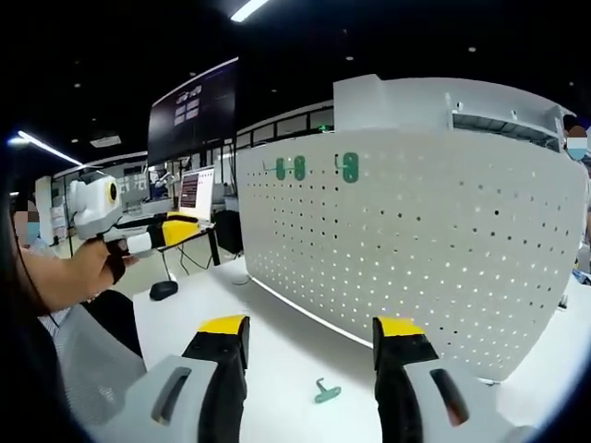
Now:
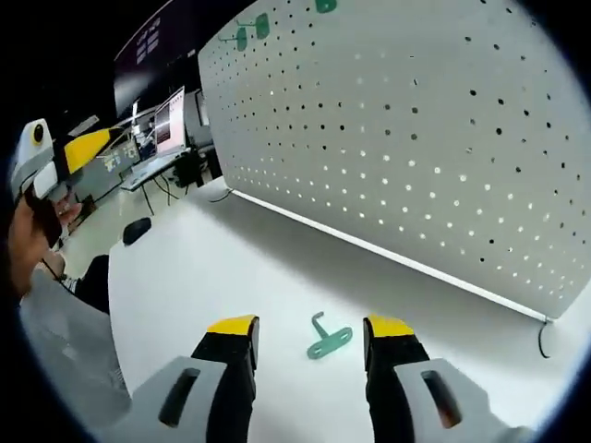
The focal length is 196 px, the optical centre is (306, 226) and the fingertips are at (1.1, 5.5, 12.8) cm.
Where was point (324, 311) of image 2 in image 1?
[324, 377]
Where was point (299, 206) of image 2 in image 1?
[309, 302]
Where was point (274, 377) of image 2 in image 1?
[286, 415]
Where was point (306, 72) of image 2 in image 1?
[327, 214]
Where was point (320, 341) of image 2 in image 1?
[321, 394]
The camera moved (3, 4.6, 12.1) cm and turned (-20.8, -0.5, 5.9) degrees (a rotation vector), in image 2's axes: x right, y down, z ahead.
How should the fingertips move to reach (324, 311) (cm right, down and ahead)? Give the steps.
In image 1: (324, 377)
Lens distortion: too large to triangulate
Estimated depth ≈ 18.8 cm
Right of the camera ≈ 1.8 cm
Down from the camera ≈ 8.8 cm
Offset = (right, down, depth) - fingertips = (1.8, 8.8, 18.8) - (1.1, 5.5, 12.8) = (0.7, 3.3, 6.0) cm
Between the fingers? no
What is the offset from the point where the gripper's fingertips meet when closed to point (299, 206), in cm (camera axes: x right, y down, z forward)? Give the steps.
In image 1: (309, 302)
Lens distortion: too large to triangulate
Estimated depth ≈ 30.5 cm
Right of the camera = (x - centre x) × depth / focal length = (299 - 306) × 30.5 / 196 = -1.1 cm
Down from the camera = (y - centre y) × depth / focal length = (206 - 226) × 30.5 / 196 = -3.1 cm
Offset = (right, down, depth) - fingertips = (-1.1, -3.1, 30.5) - (1.1, 5.5, 12.8) = (-2.2, -8.6, 17.7) cm
Between the fingers? no
